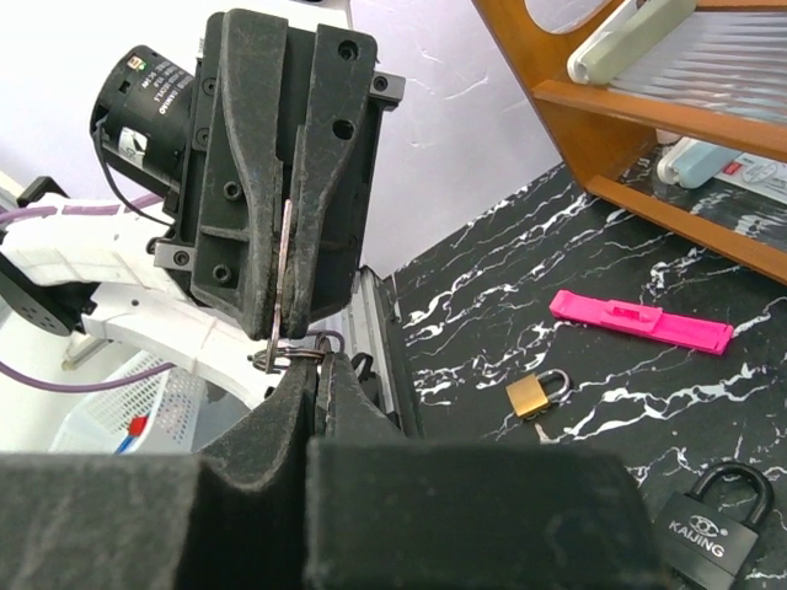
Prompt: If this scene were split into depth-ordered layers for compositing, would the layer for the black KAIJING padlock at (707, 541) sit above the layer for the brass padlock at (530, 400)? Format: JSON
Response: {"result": "yes"}

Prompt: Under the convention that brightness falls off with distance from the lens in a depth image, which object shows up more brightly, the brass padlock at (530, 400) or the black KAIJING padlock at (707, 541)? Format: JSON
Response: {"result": "the black KAIJING padlock"}

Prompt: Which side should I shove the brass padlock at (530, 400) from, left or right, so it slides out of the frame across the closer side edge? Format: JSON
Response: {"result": "left"}

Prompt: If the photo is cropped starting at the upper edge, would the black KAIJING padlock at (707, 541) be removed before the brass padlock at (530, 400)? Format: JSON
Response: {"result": "no"}

